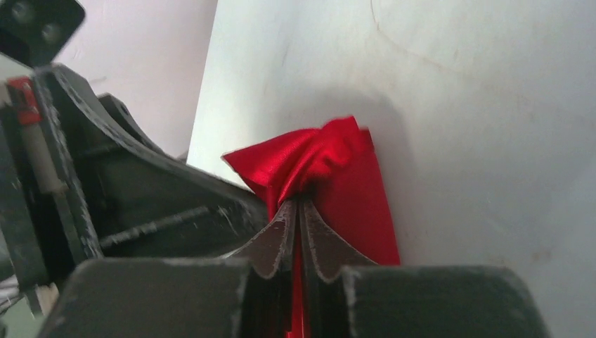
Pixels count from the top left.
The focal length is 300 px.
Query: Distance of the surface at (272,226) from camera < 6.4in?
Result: Yes
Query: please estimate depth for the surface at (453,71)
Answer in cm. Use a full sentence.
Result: Looking through the camera, the surface at (453,71) is about 9cm away.
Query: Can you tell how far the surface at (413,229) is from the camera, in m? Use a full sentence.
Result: The surface at (413,229) is at a depth of 0.11m.
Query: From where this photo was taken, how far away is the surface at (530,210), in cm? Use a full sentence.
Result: The surface at (530,210) lies at roughly 8cm from the camera.
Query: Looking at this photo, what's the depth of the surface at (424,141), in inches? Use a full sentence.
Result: The surface at (424,141) is at a depth of 4in.
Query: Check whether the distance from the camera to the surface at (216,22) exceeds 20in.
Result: No
